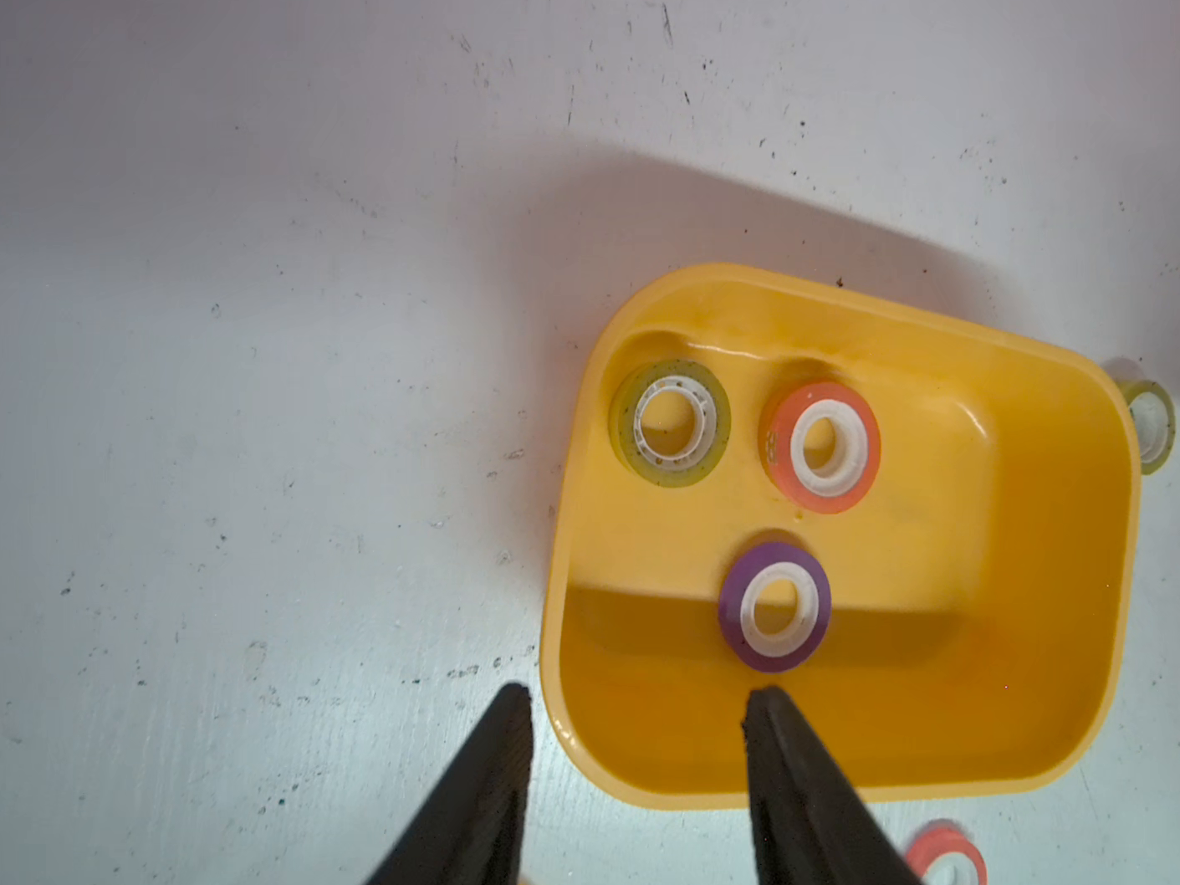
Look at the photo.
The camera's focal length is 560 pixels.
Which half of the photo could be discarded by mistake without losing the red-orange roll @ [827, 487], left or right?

left

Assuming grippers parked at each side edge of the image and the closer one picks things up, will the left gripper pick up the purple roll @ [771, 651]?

no

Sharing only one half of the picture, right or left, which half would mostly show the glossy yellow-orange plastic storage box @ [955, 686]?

right

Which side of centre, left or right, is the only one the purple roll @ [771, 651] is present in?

right

